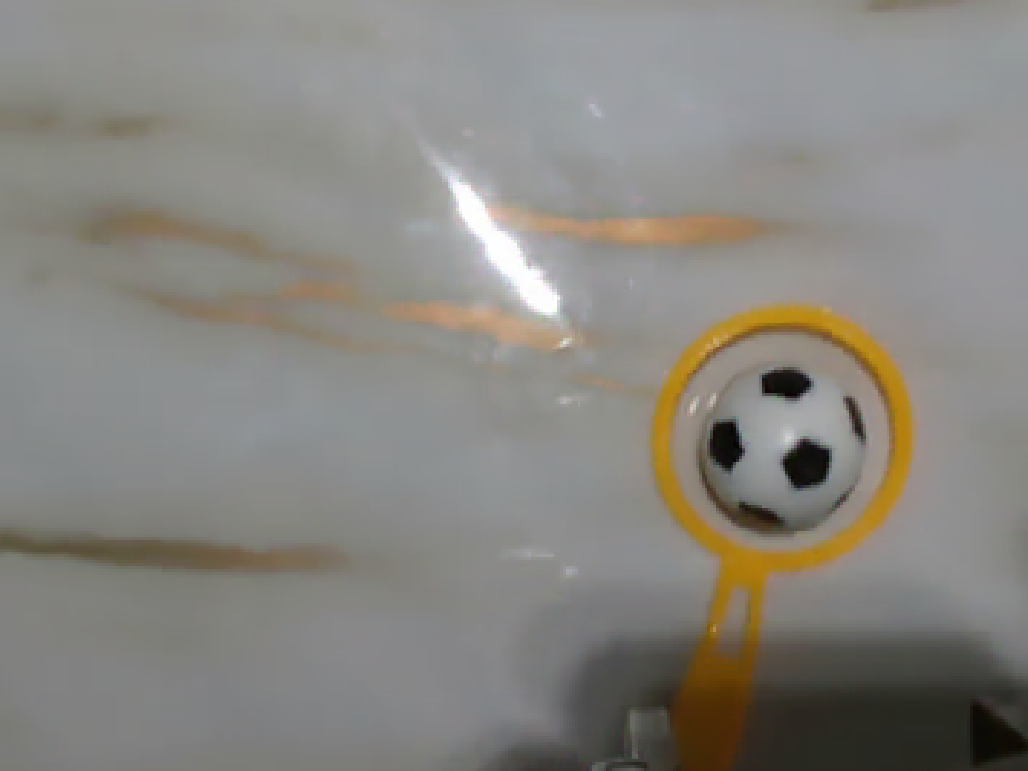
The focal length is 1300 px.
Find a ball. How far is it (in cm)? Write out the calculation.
Position in the image: (786, 428)
Opposite edges: (783, 365), (783, 529)
Span in pixels = 529 - 365 = 164 px
Real span ≈ 3.4 cm
Distance from the camera = focal length · real span / span in pixels = 1300 · 3.4 / 164 = 27.0 cm
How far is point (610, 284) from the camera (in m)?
0.30
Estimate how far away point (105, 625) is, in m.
0.29
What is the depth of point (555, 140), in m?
0.30
